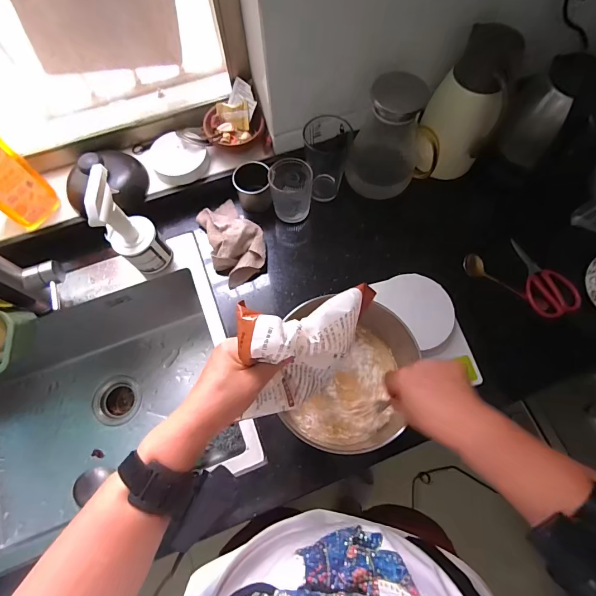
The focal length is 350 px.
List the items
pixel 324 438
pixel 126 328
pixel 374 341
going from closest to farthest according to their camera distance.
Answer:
pixel 324 438 < pixel 374 341 < pixel 126 328

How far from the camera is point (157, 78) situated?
806mm

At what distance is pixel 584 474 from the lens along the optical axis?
0.918ft

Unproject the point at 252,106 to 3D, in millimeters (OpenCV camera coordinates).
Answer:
(-85, -357, 653)

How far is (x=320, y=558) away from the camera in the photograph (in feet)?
1.098

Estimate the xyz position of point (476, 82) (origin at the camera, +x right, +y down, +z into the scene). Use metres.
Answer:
(0.291, -0.352, 0.571)

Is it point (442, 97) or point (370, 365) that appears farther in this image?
point (442, 97)

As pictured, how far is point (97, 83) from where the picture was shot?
78.4 centimetres

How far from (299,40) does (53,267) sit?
0.557 m

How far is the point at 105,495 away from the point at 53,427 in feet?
1.991

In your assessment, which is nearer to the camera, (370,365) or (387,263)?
(370,365)

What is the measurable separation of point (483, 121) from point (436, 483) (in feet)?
2.557

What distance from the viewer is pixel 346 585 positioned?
307 millimetres

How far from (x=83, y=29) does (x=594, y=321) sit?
0.991 metres

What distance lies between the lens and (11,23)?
648 millimetres

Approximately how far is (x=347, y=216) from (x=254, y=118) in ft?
0.841

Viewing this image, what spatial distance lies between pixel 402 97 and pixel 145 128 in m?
0.498

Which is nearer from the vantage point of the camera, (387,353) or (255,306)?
(387,353)

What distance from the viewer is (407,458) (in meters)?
1.154

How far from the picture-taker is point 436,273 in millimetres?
822

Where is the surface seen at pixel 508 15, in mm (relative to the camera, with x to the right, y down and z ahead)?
(393, -527, 653)

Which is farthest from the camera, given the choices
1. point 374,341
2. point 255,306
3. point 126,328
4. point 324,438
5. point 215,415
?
point 126,328

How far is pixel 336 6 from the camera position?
58.9 centimetres
